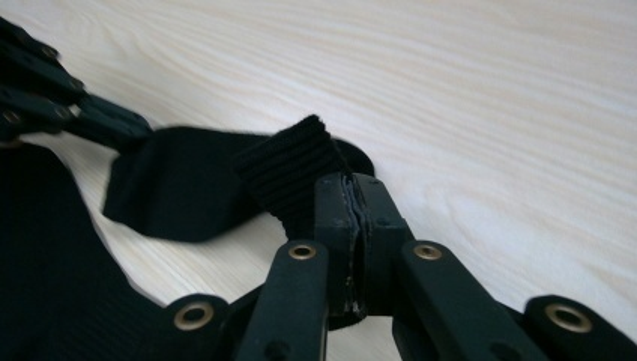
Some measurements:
### Which has the larger depth value, the ribbed cuff near (290, 169) or pixel (80, 268)?
Of the two, the ribbed cuff near (290, 169) and pixel (80, 268), the farther is pixel (80, 268).

### Are the camera and pixel (446, 265) separated by more than 3 centimetres? (Y/N)
Y.

### What distance separates pixel (415, 47) from the camera? Use cm.
Measured from the camera, pixel (415, 47) is 24.6 centimetres away.

### From this vantage point, how far off is pixel (528, 30)? Use cm.
The distance from the camera to pixel (528, 30) is 23.8 centimetres.

### Quick one: depth of pixel (316, 142)? Use cm.
Looking through the camera, pixel (316, 142) is about 11.2 centimetres away.

### please estimate depth for pixel (580, 60)
Use cm.
Measured from the camera, pixel (580, 60) is 21.7 centimetres away.

### Less than 60 centimetres from the camera: is that where pixel (331, 48) is? (Y/N)
Y.

### Measure pixel (331, 48) to the ribbed cuff near (290, 169), straight line. Use cm.
The ribbed cuff near (290, 169) lies at a distance from pixel (331, 48) of about 17.2 centimetres.

